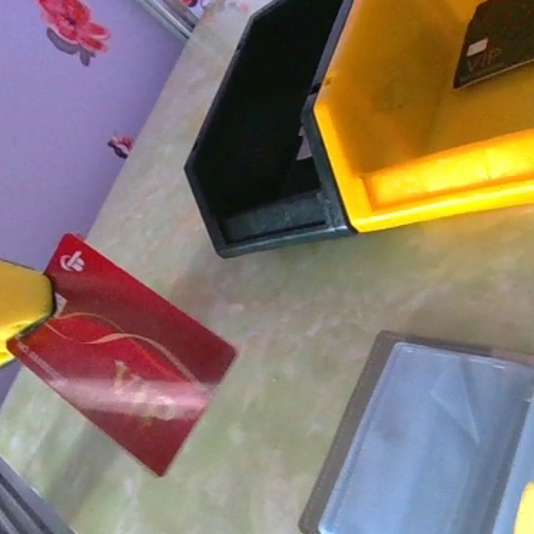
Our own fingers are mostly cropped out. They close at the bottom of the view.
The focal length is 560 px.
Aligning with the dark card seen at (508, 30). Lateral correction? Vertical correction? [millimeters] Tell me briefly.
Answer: Roughly 151 mm right and 78 mm up.
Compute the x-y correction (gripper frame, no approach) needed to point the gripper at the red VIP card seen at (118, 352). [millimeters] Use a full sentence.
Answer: It's 42 mm left and 31 mm down in the gripper's frame.
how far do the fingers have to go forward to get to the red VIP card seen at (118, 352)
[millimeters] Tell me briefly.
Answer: About 107 mm, forward only.
